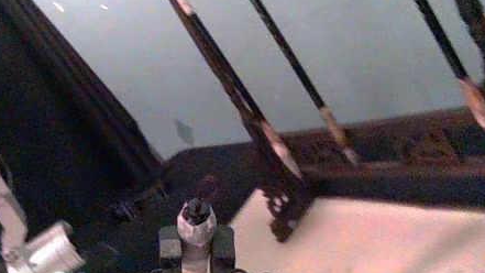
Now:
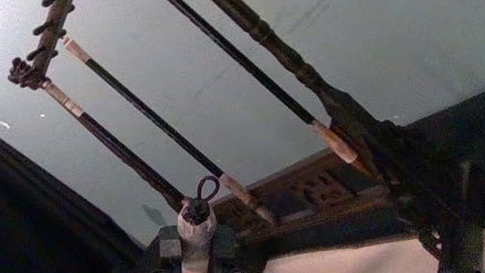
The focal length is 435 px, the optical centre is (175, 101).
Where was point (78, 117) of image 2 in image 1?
[187, 16]
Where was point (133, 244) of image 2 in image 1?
[153, 156]
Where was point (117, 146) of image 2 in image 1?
[215, 54]
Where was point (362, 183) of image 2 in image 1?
[477, 150]
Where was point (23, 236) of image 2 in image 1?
[53, 118]
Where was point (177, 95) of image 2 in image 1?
[262, 21]
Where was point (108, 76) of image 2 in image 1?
out of view
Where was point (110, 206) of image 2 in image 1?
[141, 113]
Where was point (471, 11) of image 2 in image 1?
out of view
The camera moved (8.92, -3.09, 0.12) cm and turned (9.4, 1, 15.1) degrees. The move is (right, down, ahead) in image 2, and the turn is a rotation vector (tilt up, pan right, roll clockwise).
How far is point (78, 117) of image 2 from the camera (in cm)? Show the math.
Same point in image 1: (187, 16)
Lens distortion: small
With the camera's turn undone = (187, 16) rotated by (-9.4, -1, -15.1) degrees = (166, 88)
Shift in x = 166 - 78 = 88 px
Pixels from centre = 166 - 175 = -9 px
Depth = (focal length * move right - pixels from centre * move ahead) / shift = (435 * 8.92 - (-9) * 0.12) / 88 = (3880.2 - (-1.08)) / 88 = 3881.28 / 88 = 44.1 cm
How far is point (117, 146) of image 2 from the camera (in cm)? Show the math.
Same point in image 1: (215, 54)
Lens distortion: small
With the camera's turn undone = (215, 54) rotated by (-9.4, -1, -15.1) degrees = (203, 117)
Shift in x = 203 - 117 = 86 px
Pixels from centre = 203 - 175 = 28 px
Depth = (focal length * move right - pixels from centre * move ahead) / shift = (435 * 8.92 - 28 * 0.12) / 86 = (3880.2 - 3.36) / 86 = 3876.84 / 86 = 45.1 cm
